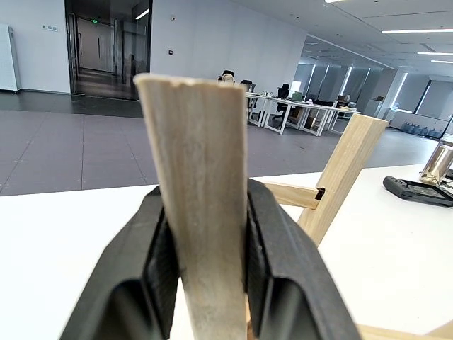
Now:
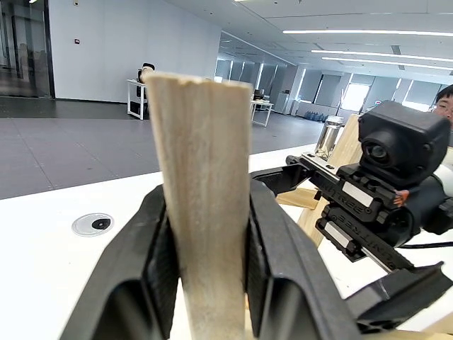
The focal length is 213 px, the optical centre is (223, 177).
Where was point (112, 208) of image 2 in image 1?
hidden
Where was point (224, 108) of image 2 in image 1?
moved
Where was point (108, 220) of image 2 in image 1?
hidden
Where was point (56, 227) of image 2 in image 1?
hidden
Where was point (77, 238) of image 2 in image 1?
hidden
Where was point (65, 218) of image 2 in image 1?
hidden
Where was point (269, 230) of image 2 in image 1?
on the gripper
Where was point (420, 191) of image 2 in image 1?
out of view
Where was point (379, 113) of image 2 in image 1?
out of view
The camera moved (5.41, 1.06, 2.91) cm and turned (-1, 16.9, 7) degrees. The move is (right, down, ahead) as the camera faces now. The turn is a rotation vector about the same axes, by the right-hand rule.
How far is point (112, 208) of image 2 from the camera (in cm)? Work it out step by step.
Same point in image 1: hidden, so can't triangulate
Depth by eye ≈ 39.7 cm
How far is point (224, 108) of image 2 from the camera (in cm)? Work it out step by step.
Same point in image 1: it moved, so can't triangulate
Depth by eye ≈ 5.5 cm
